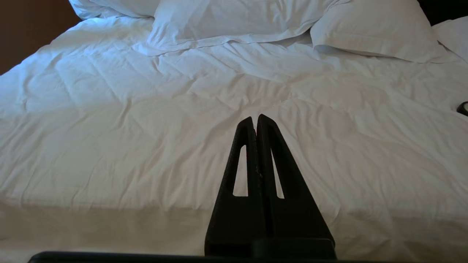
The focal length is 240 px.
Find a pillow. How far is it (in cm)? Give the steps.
Location: (381, 27)
Edges: (310, 31), (433, 31)
Span in pixels = 433 - 310 = 123 px
Actual span ≈ 40.5 cm
Depth = focal length × actual span / span in pixels = 240 × 40.5 / 123 = 79.0 cm
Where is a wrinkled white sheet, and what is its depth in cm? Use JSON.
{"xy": [121, 118], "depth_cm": 60.1}
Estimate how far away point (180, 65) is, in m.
0.800
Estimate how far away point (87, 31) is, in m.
1.020
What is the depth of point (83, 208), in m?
0.469
